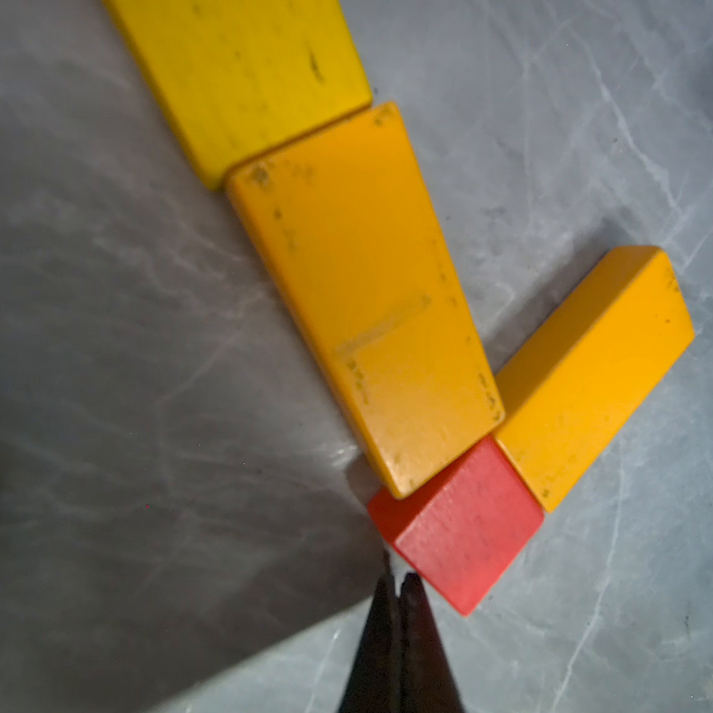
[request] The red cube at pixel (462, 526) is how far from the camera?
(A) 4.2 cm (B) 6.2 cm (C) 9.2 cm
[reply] C
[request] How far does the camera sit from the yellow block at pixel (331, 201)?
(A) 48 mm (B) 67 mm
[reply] B
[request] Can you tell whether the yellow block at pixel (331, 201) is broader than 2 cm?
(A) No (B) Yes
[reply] B
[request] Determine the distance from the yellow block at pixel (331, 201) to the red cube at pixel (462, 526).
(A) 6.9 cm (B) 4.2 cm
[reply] A
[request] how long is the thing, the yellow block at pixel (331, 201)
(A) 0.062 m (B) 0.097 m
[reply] A
